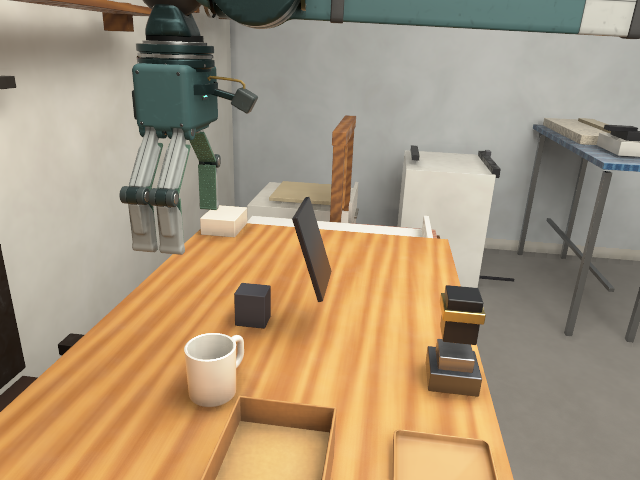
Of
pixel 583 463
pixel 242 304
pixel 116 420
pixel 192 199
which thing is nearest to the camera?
pixel 116 420

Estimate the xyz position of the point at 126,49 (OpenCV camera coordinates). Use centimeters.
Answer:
(-77.2, -76.0, 201.1)

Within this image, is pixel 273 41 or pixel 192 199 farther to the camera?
pixel 273 41

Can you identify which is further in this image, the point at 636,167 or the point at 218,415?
the point at 636,167

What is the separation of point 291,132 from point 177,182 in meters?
2.915

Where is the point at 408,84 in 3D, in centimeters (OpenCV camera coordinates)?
(56.2, -98.7, 319.8)

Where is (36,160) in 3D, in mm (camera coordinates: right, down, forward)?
(-871, -244, 1547)

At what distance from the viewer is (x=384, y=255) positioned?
52.50 inches

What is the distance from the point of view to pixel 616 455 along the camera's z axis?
67.87 inches

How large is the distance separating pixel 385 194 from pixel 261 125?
968 millimetres

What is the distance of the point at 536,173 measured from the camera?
320.7cm

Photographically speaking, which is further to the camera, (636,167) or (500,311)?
(500,311)

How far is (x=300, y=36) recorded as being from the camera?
3188 millimetres

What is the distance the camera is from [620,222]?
331.4 centimetres

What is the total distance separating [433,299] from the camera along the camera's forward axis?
110.7cm

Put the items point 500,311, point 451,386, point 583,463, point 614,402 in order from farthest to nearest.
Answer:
1. point 500,311
2. point 614,402
3. point 583,463
4. point 451,386

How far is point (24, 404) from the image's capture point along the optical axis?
0.746 m

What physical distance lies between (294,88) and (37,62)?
1969 mm

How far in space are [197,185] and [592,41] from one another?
97.06 inches

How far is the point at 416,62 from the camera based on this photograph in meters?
3.146

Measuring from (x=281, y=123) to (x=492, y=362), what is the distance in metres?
2.046

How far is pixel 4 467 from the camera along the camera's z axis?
0.636m

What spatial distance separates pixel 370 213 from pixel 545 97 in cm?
131.8
